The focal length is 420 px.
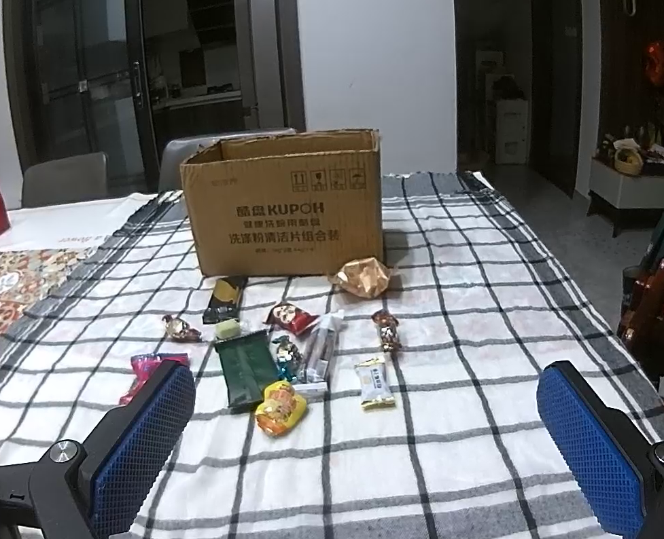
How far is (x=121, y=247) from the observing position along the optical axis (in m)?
0.659

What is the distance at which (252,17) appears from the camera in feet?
5.124

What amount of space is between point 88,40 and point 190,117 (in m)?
1.970

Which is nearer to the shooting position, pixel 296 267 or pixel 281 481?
pixel 281 481

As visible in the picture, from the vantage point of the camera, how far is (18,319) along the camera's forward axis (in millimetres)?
452

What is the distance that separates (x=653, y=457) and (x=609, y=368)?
0.311m

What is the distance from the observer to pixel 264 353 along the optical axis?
37.7 centimetres

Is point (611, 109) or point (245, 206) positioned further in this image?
point (611, 109)

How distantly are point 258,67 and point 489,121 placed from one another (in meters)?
2.459

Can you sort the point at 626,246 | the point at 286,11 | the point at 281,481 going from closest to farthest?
the point at 281,481 → the point at 286,11 → the point at 626,246

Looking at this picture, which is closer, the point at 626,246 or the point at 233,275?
the point at 233,275

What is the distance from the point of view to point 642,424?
0.244m

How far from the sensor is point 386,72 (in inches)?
57.10

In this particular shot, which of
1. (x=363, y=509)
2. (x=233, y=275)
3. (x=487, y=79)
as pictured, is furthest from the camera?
(x=487, y=79)

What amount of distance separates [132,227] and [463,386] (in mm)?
661

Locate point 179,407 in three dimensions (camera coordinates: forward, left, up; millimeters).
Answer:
(98, 39, -36)

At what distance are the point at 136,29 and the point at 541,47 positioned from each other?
2.979 meters

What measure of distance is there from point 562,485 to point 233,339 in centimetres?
30.8

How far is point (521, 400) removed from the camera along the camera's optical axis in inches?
11.85

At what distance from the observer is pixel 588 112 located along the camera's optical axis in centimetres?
224.6

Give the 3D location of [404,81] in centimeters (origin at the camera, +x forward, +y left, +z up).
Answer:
(146.2, -26.9, 71.4)

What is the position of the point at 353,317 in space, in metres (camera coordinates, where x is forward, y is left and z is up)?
(0.434, -0.022, -0.050)

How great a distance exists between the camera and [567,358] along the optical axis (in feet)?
1.086
